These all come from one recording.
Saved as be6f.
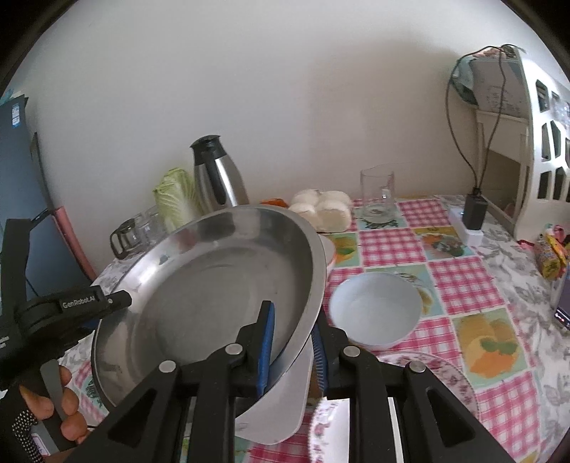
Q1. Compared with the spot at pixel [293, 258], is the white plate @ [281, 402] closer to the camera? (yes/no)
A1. no

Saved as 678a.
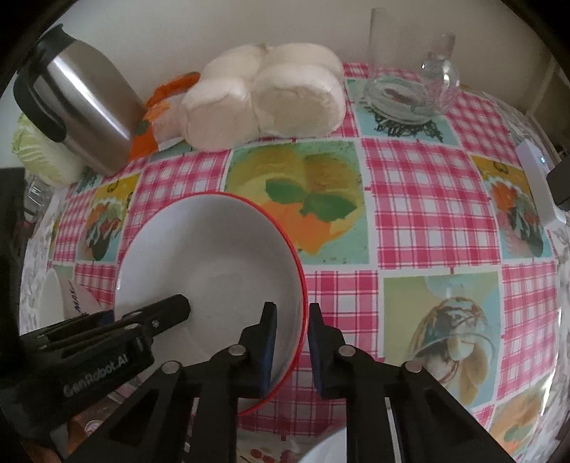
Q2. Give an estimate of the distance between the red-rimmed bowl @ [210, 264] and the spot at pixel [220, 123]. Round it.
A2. 12 centimetres

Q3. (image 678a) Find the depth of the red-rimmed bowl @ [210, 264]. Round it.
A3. 14 centimetres

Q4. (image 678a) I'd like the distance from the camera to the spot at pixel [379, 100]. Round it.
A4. 17 centimetres

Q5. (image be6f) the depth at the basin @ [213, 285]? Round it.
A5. 19 centimetres

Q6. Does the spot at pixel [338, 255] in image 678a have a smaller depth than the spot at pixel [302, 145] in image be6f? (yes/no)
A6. yes

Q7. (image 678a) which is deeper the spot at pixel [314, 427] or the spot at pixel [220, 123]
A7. the spot at pixel [220, 123]

